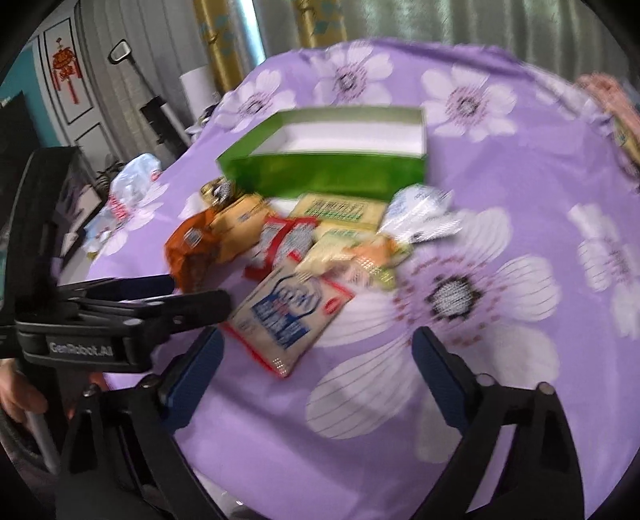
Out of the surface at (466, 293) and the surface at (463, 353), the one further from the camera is the surface at (466, 293).
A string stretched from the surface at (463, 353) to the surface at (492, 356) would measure 1.1 inches.
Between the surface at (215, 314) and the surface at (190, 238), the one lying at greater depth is the surface at (190, 238).
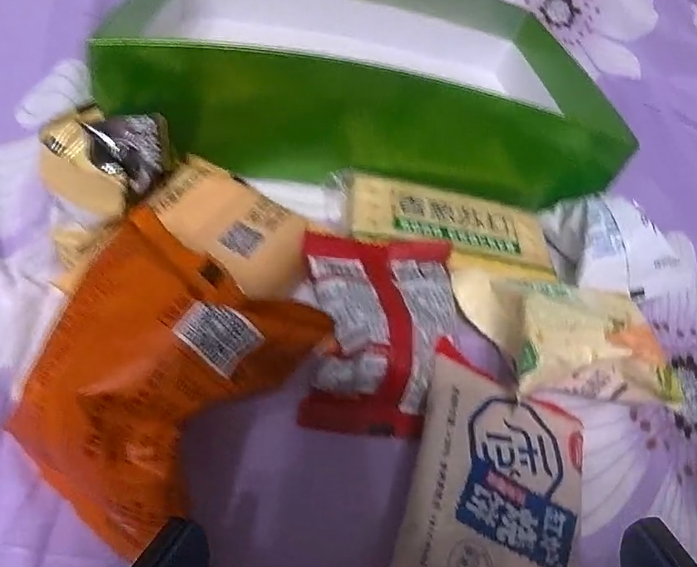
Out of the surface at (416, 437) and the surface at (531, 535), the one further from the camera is the surface at (416, 437).
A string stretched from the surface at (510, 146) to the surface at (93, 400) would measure 8.2 inches.
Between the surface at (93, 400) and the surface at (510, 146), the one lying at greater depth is the surface at (510, 146).
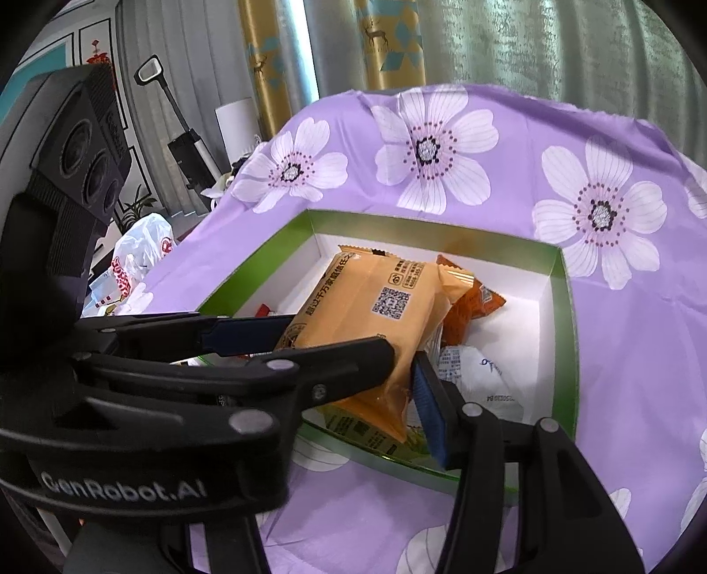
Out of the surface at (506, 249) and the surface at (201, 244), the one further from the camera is the surface at (201, 244).
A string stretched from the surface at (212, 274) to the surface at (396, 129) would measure 14.1 inches.
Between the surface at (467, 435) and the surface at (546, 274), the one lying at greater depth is the surface at (546, 274).
